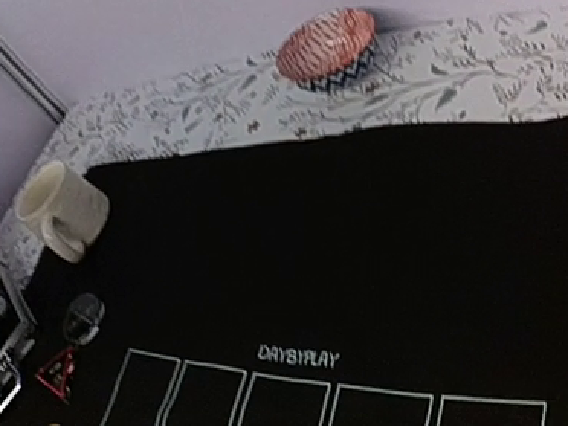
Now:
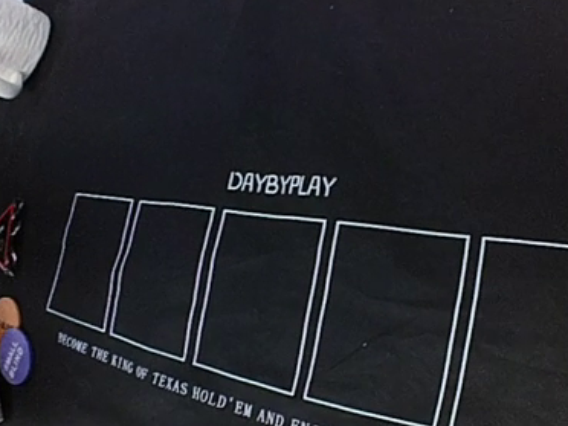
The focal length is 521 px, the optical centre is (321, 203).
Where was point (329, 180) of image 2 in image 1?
[334, 355]
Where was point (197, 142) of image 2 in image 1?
[235, 321]
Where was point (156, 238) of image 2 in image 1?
[197, 391]
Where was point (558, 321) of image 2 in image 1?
out of view
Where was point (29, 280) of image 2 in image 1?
[80, 412]
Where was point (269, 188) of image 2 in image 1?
[289, 359]
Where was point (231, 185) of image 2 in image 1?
[260, 355]
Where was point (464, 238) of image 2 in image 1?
[429, 397]
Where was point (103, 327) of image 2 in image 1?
out of view
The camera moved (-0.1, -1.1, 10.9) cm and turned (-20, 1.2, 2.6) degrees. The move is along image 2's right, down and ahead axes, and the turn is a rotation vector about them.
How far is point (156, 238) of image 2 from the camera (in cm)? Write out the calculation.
Match in image 1: (197, 391)
Lens distortion: too large to triangulate
Depth ~ 33.0 cm
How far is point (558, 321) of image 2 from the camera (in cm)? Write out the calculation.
Match in image 1: out of view, so can't triangulate
Depth ~ 21.6 cm
